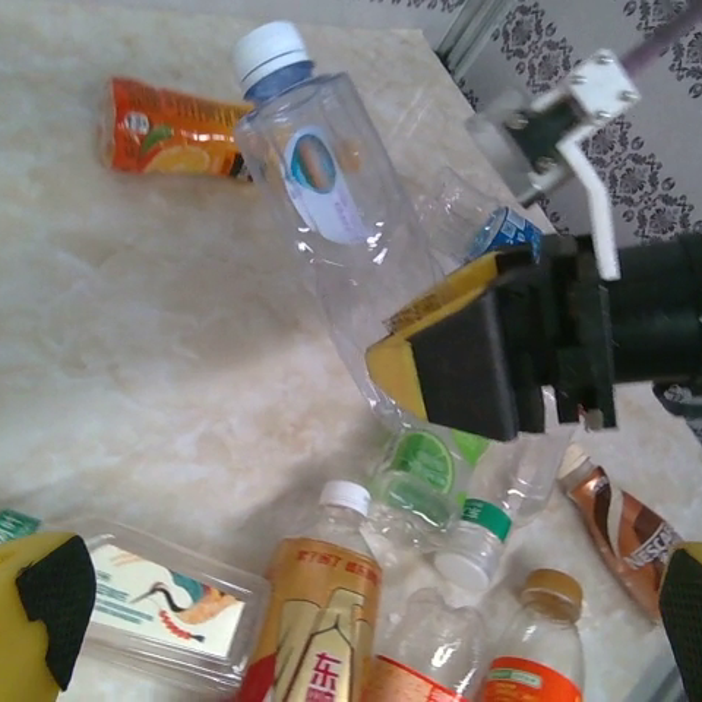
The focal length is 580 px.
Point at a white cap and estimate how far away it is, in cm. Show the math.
Location: (269, 47)
Edge pixels: (234, 68), (299, 35)
Apparent size = √((299 - 234)² + (68 - 35)²) = 73 px
Actual size ≈ 3.0 cm
Depth = focal length · actual size / apparent size = 580 · 3.0 / 73 = 23.8 cm
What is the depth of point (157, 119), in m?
0.392
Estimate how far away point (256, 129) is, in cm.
23.3
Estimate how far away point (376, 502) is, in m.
0.366
